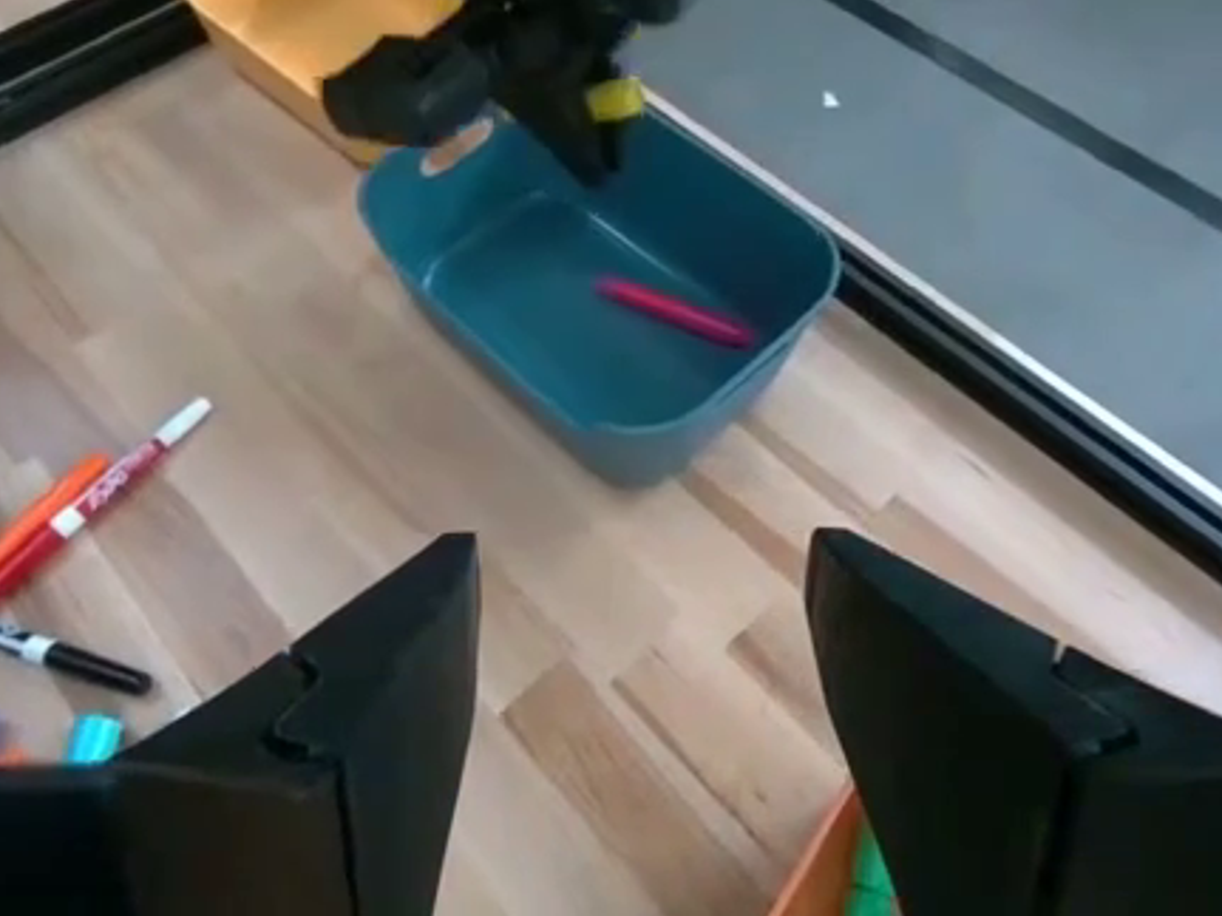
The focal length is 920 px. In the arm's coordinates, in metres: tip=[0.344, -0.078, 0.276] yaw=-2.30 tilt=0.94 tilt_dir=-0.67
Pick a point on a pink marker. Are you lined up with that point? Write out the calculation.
Pink marker: at (636, 296)
Where the gripper would land if it went straight down: (654, 868)
Offset right in the image ≈ 0.004 m
Offset up in the image ≈ 0.272 m
Image right, in the arm's axes = (cos(yaw), sin(yaw)) = (cos(-2.30), sin(-2.30)) = (-0.666, -0.746)
Image up, in the arm's axes = (-sin(yaw), cos(yaw)) = (0.746, -0.666)
Move = offset right × image right + offset up × image up = 0.004 × (-0.666, -0.746) + 0.272 × (0.746, -0.666) = (0.200, -0.184) m
Goal = tip + move = (0.344, -0.078) + (0.200, -0.184) = (0.544, -0.262) m
Length of the move = √(0.200² + (-0.184)²) = 0.272 m
Lined up (within 0.02 m)? 0.272 ≥ 0.02, so no
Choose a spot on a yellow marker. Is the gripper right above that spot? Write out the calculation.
Yellow marker: at (616, 97)
Where the gripper would land if it went straight down: (654, 868)
Offset right in the image ≈ -0.002 m
Offset up in the image ≈ 0.257 m
Image right, in the arm's axes = (cos(yaw), sin(yaw)) = (cos(-2.30), sin(-2.30)) = (-0.666, -0.746)
Image up, in the arm's axes = (-sin(yaw), cos(yaw)) = (0.746, -0.666)
Move = offset right × image right + offset up × image up = -0.002 × (-0.666, -0.746) + 0.257 × (0.746, -0.666) = (0.193, -0.170) m
Goal = tip + move = (0.344, -0.078) + (0.193, -0.170) = (0.537, -0.248) m
Length of the move = √(0.193² + (-0.170)²) = 0.257 m
Lined up (within 0.02 m)? 0.257 ≥ 0.02, so no
